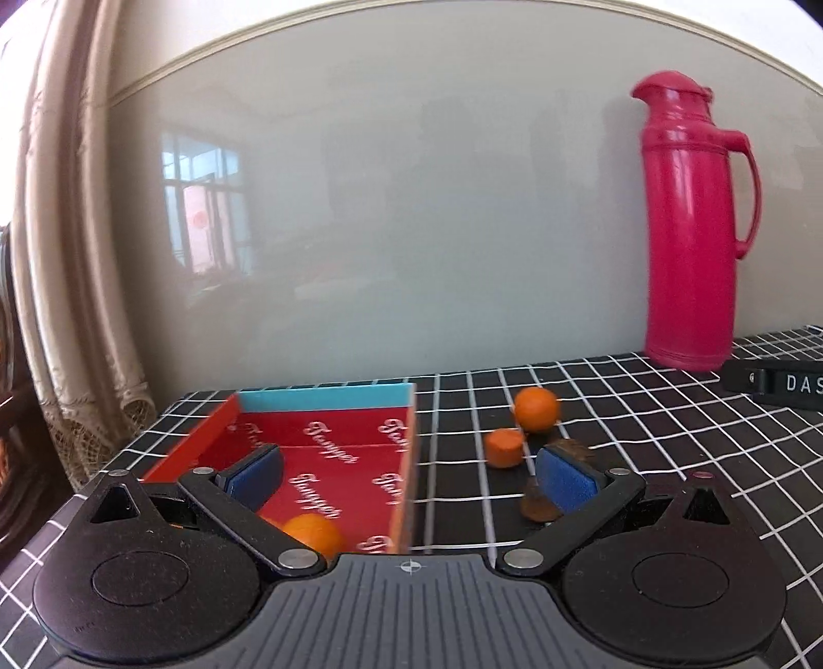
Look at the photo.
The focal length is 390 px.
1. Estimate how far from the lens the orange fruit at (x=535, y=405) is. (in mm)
I'd say 306 millimetres.
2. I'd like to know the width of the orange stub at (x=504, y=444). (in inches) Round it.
Around 1 inch, I'd say.
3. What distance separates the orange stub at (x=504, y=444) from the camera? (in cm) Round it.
It's about 28 centimetres away.
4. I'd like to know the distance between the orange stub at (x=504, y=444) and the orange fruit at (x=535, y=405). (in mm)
approx 51 millimetres
